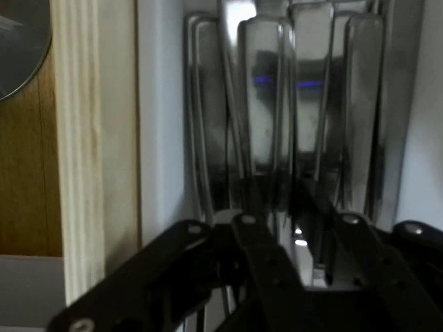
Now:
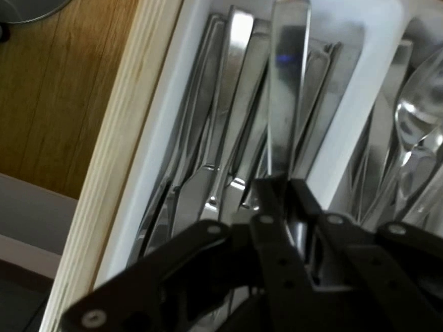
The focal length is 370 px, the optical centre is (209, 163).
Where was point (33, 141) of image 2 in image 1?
[52, 212]
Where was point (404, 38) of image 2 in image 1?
out of view
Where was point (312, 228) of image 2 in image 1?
on the gripper
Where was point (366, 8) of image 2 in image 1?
out of view
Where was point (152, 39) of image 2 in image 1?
[99, 87]
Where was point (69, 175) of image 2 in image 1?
hidden
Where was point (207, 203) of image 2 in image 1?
hidden
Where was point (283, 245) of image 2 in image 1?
on the gripper
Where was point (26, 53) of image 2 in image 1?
[18, 126]
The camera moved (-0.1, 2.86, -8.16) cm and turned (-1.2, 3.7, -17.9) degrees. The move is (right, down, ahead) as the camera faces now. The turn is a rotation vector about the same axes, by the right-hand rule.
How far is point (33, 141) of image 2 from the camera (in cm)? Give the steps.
Same point in image 1: (52, 212)
Lens distortion: small
With the camera's turn undone = (52, 212) rotated by (1.2, -3.7, 17.9) degrees = (17, 150)
Parallax in x = 17 - 33 = -16 px
Pixels from centre = 17 - 209 = -192 px
Depth = (focal length × move right - pixels from centre × move ahead) / parallax = (370 × (-0.1) - (-192) × (-8.16)) / (-16) = (-37 - 1566.72) / (-16) = -1603.72 / (-16) = 100.2 cm
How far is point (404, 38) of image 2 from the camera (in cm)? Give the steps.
Same point in image 1: out of view, so can't triangulate
Depth ≈ 24.0 cm
